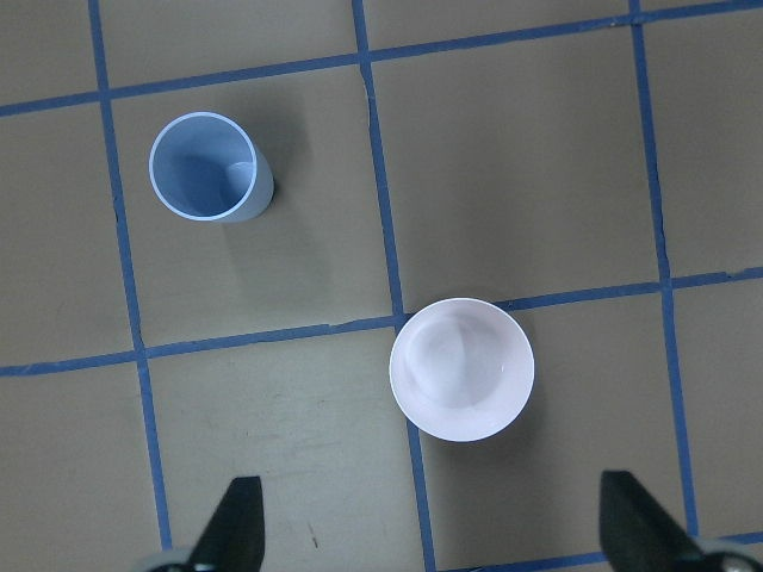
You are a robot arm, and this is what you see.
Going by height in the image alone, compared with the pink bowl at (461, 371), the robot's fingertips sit lower.
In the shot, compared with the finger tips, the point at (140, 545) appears lower.
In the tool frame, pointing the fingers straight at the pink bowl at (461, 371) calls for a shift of 6 centimeters to the right and 6 centimeters down.
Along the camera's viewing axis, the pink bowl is 50 centimeters out.
